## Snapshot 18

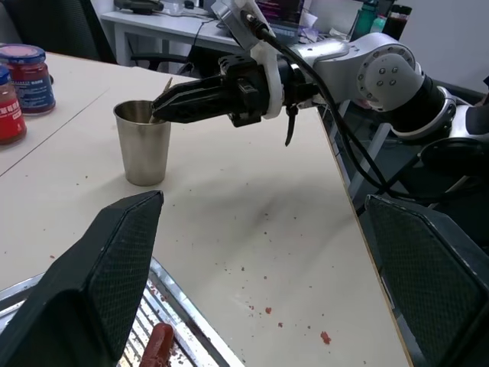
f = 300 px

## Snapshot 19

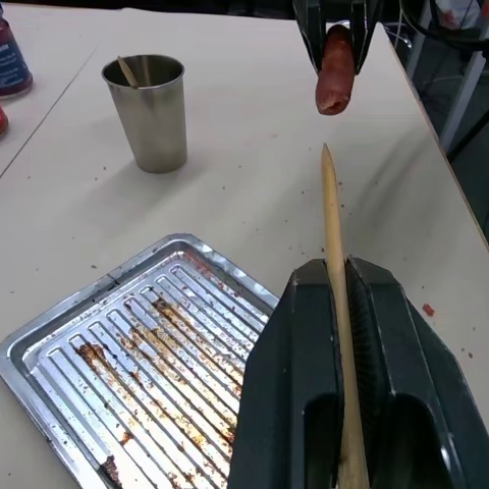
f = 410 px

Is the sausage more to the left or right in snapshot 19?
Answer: Right.
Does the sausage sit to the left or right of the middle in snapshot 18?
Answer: Left.
